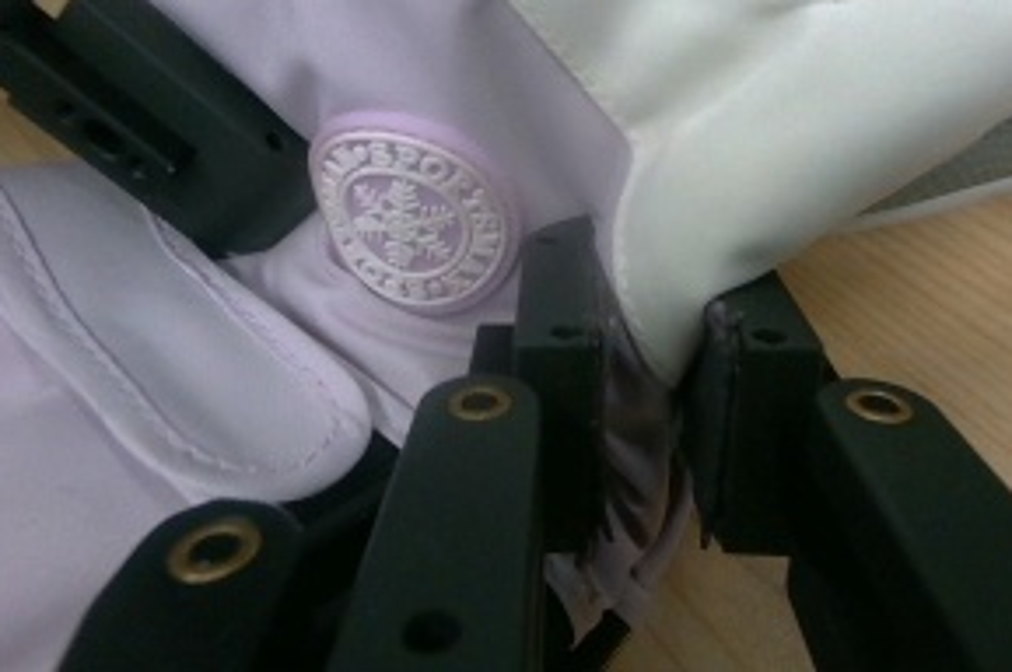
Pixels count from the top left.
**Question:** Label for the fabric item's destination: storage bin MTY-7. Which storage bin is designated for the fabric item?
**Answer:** Storage bin MTY-7

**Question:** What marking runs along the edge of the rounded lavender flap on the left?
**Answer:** A line of stitching runs along its edge.

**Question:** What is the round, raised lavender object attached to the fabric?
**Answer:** It is a badge with a snowflake design.

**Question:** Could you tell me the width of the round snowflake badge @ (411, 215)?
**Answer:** 0.9 inches

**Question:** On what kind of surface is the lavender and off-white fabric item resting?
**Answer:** The fabric item is resting on a wooden surface.

